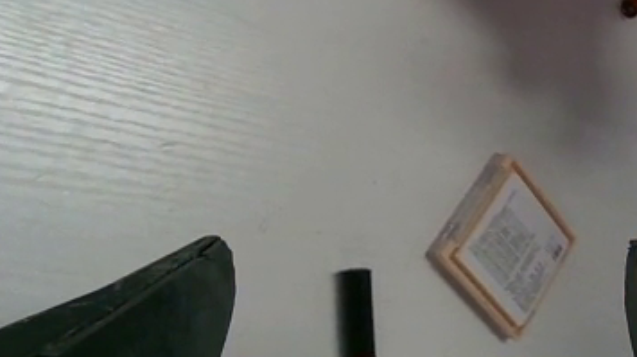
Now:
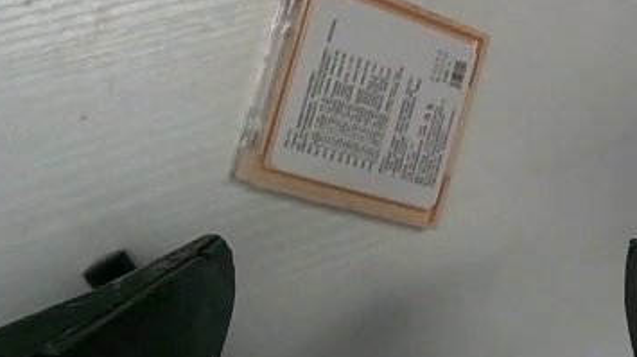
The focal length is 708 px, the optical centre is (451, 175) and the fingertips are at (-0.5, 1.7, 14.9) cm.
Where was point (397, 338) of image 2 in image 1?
out of view
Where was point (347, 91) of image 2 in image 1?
[507, 234]
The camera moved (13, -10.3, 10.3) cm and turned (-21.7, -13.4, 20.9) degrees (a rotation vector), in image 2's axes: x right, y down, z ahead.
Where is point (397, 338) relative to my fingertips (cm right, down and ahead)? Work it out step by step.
In image 1: out of view, so can't triangulate
Depth ~ 25.2 cm
Right of the camera = (x - centre x) * depth / focal length = (397 - 451) * 25.2 / 708 = -1.9 cm
Down from the camera = (y - centre y) * depth / focal length = (338 - 175) * 25.2 / 708 = 5.8 cm
Offset = (right, down, depth) - fingertips = (-1.9, 5.8, 25.2) - (-0.5, 1.7, 14.9) = (-1.4, 4.1, 10.3) cm
Between the fingers? no
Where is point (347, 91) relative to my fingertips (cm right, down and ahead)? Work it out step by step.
In image 1: (507, 234)
Lens distortion: small
Corrected for the turn = (507, 234) rotated by (21.7, 13.4, -20.9) degrees = (652, -99)
Parallax in x = 652 - 347 = 305 px
Pixels from centre = 652 - 451 = 201 px
Depth = (focal length * move right - pixels from centre * move ahead) / parallax = (708 * 13 - 201 * 10.3) / 305 = (9204 - 2070.3) / 305 = 7133.7 / 305 = 23.4 cm
Right of the camera = (x - centre x) * depth / focal length = (347 - 451) * 23.4 / 708 = -3.4 cm
Down from the camera = (y - centre y) * depth / focal length = (91 - 175) * 23.4 / 708 = -2.8 cm
Offset = (right, down, depth) - fingertips = (-3.4, -2.8, 23.4) - (-0.5, 1.7, 14.9) = (-2.9, -4.5, 8.5) cm
Between the fingers? no
